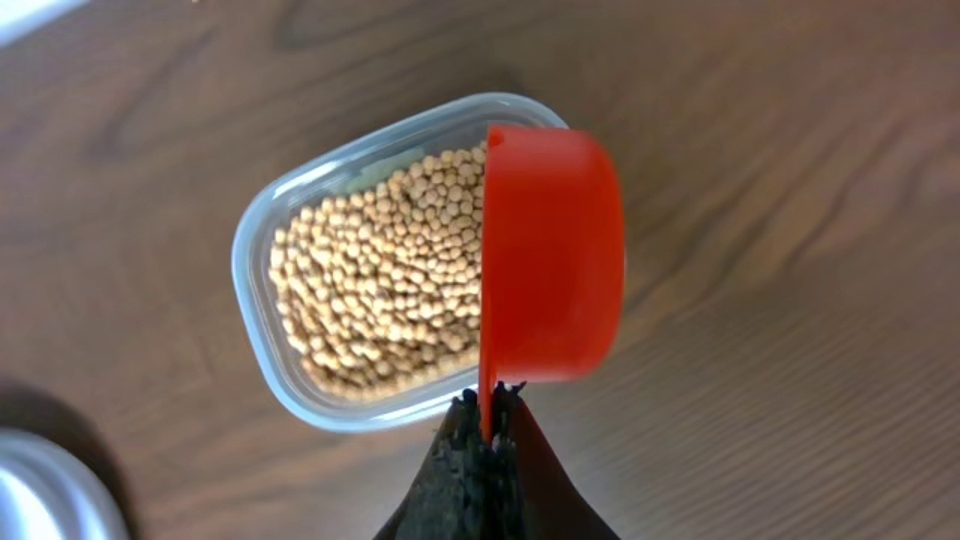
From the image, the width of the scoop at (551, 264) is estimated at 28 millimetres.
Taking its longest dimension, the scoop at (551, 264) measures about 53 millimetres.
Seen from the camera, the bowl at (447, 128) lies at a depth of 215 millimetres.
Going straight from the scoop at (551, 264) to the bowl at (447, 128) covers 142 millimetres.
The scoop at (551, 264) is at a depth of 90 millimetres.
